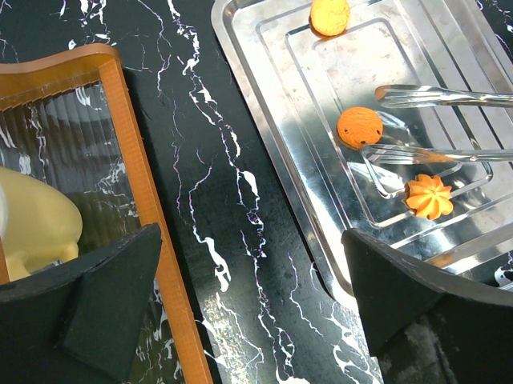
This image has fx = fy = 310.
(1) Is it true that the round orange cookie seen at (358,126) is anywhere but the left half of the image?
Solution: yes
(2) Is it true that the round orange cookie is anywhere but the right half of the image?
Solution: no
